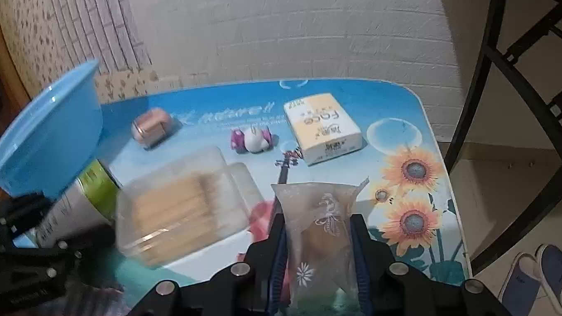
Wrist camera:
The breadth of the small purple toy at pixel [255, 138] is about 2.0 centimeters.
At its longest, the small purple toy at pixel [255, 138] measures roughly 3.5 centimeters.
